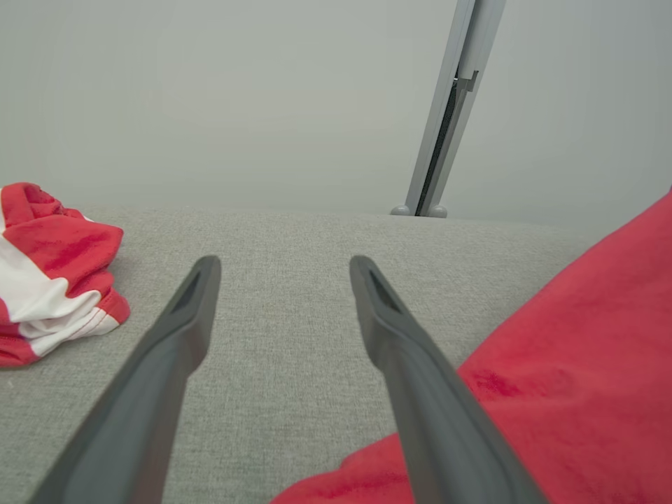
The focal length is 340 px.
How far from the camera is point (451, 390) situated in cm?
6.7

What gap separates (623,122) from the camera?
0.732 m

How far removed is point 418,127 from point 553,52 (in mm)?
259

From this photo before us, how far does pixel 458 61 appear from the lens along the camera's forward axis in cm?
64.7

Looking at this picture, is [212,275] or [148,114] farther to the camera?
[148,114]

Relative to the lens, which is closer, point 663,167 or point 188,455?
point 188,455

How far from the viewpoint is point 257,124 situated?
2.165 feet

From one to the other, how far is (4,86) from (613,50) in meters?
1.126

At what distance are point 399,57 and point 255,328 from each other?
584 mm

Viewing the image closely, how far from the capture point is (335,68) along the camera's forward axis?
2.052 ft

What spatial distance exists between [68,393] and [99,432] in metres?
0.159

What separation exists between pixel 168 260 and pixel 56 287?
96 mm

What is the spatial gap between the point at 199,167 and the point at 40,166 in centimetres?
34.1

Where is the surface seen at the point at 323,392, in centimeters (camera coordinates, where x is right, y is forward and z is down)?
(-0.7, 19.2, 8.0)

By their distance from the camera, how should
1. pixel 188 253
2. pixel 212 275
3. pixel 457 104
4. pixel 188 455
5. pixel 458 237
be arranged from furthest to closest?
pixel 457 104 > pixel 458 237 > pixel 188 253 > pixel 188 455 > pixel 212 275

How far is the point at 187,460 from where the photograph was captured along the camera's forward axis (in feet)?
0.488

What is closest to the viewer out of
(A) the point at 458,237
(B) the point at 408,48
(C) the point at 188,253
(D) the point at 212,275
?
(D) the point at 212,275

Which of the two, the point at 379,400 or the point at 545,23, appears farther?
the point at 545,23

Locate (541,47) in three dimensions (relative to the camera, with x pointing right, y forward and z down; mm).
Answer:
(362, 650, -361)

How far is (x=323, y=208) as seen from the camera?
762 mm

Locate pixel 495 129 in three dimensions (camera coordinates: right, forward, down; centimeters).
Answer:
(31.3, 72.2, -24.1)

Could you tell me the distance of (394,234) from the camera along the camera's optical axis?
0.387 metres

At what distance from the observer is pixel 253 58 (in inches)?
23.72
